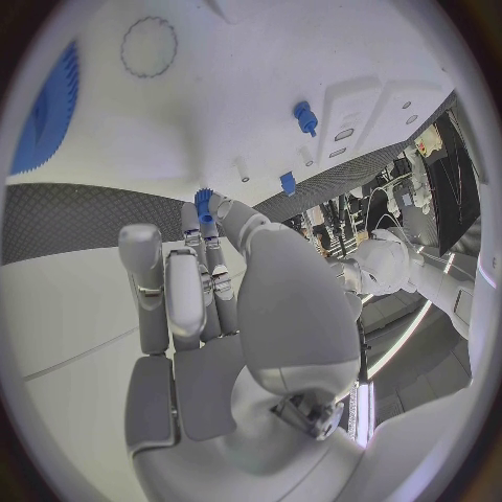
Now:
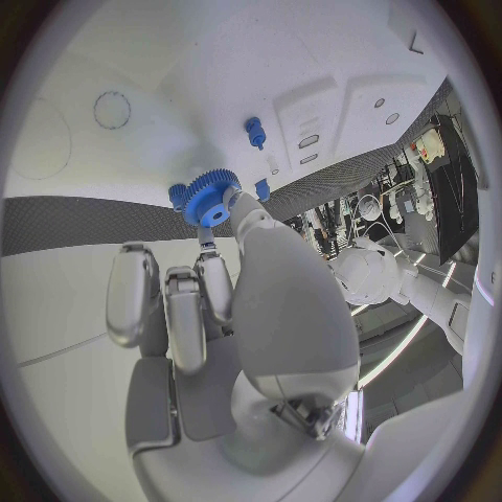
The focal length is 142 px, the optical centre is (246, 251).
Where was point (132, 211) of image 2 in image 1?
[143, 207]
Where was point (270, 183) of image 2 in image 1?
[295, 176]
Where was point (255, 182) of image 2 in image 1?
[281, 175]
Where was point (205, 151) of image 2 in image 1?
[246, 132]
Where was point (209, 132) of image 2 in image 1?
[258, 109]
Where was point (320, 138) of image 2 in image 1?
[354, 132]
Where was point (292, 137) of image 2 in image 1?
[333, 129]
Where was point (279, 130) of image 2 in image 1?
[322, 120]
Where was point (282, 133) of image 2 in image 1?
[325, 123]
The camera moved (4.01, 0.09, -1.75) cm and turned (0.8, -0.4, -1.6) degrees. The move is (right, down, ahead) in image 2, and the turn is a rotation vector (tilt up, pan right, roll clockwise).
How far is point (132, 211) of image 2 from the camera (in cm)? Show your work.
Match in image 1: (143, 207)
Lens distortion: too large to triangulate
Depth by eye ≈ 15.7 cm
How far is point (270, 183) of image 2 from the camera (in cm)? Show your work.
Match in image 1: (295, 176)
Lens distortion: too large to triangulate
Depth by eye ≈ 22.3 cm
